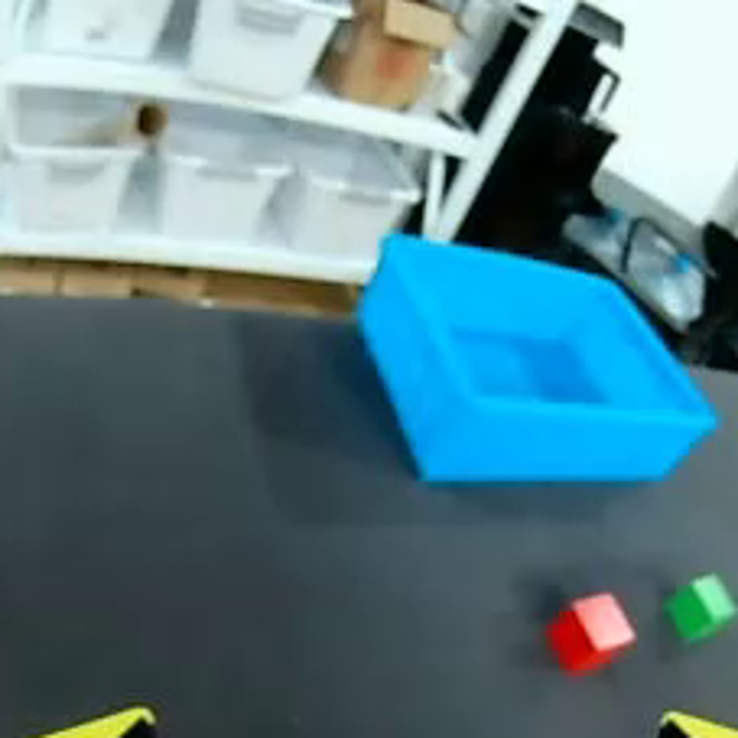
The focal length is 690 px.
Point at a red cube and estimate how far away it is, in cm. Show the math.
Location: (590, 632)
Edge pixels: (555, 656), (622, 611)
Apparent size = sqrt((622 - 555)^2 + (656 - 611)^2) = 81 px
Real size ≈ 4.4 cm
Distance = focal length * real size / apparent size = 690 * 4.4 / 81 = 37.5 cm
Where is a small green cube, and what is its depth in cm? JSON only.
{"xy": [697, 609], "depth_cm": 40.3}
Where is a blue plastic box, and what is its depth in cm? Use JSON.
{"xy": [525, 372], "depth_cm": 54.0}
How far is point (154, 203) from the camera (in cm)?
143.6
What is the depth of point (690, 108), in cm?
207.4
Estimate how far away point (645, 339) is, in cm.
52.0
